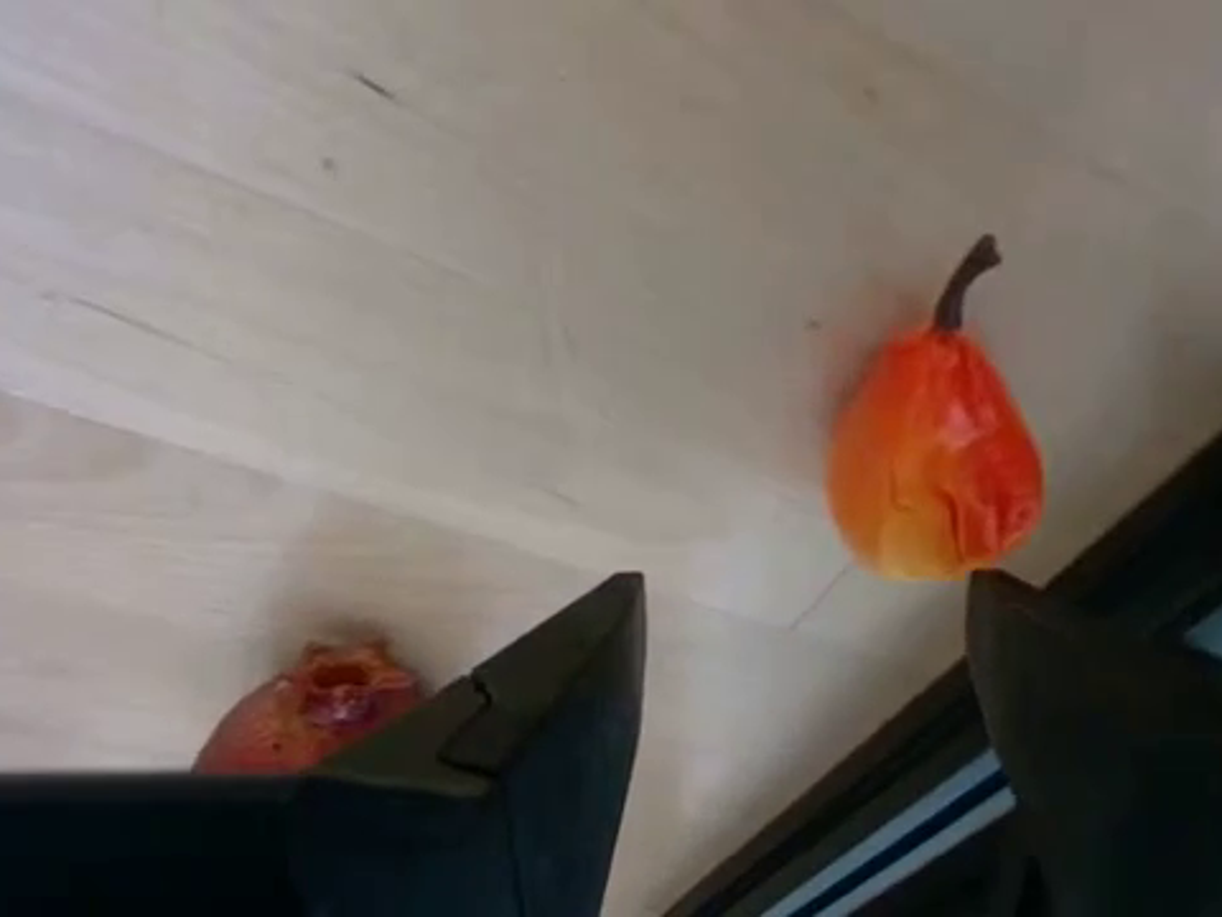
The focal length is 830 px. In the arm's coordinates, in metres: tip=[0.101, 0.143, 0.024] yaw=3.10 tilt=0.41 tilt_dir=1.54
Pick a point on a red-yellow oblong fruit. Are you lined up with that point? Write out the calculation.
Red-yellow oblong fruit: pixel (933, 457)
Going straight down, the gripper lands at: (793, 464)
Gap right in the image ≈ 0.015 m
Gap up in the image ≈ 0.018 m
Image right, in the arm's axes = (cos(yaw), sin(yaw)) = (cos(3.10), sin(3.10)) = (-0.999, 0.042)
Image up, in the arm's axes = (-sin(yaw), cos(yaw)) = (-0.042, -0.999)
Move = gap right × image right + gap up × image up = 0.015 × (-0.999, 0.042) + 0.018 × (-0.042, -0.999) = (-0.016, -0.017) m
Target = tip + move = (0.101, 0.143) + (-0.016, -0.017) = (0.085, 0.126) m
Length of the move = √((-0.016)² + (-0.017)²) = 0.023 m
Lined up (within 0.02 m)? 0.023 ≥ 0.02, so no
